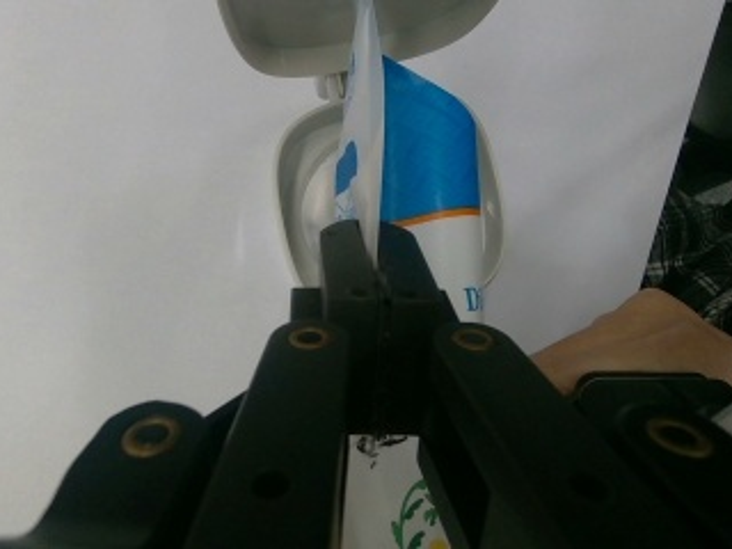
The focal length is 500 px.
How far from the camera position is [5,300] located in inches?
9.88

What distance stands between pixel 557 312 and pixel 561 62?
0.137 meters

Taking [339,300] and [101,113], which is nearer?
[339,300]

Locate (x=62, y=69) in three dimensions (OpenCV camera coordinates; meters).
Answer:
(-0.163, -0.110, 0.254)

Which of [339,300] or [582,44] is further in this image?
[582,44]

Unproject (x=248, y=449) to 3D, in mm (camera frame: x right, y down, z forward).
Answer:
(-14, 20, 56)

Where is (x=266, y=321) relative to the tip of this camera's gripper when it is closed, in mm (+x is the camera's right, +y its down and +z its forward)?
(-55, 23, 150)

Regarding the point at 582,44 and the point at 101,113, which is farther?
the point at 582,44

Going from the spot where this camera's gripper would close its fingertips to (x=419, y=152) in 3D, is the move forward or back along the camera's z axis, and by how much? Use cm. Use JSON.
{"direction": "forward", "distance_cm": 3.3}

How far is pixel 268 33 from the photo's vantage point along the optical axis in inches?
5.47

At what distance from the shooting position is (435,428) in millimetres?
85

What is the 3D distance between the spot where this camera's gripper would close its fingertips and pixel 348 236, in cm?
1.6

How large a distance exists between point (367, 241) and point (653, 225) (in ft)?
0.749

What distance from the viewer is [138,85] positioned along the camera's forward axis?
25.7 cm

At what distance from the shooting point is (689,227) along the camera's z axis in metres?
0.396

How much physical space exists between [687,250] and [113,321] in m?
0.404

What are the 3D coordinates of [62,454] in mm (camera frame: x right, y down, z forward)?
(-162, 96, 253)

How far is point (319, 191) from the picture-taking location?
18.0 centimetres

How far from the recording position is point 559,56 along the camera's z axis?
11.02 inches

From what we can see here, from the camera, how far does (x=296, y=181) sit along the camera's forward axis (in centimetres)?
17.2

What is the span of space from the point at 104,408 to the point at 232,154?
15.2 centimetres

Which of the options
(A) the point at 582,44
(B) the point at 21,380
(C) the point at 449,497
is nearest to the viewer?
(C) the point at 449,497

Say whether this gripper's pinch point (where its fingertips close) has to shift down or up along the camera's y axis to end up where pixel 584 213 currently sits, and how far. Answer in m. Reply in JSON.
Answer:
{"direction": "up", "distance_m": 0.035}

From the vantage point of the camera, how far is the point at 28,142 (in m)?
0.252

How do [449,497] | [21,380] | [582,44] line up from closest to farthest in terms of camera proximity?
[449,497] < [21,380] < [582,44]

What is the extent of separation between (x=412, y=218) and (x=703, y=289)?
0.306 meters

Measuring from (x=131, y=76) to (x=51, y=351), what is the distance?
6.04 inches
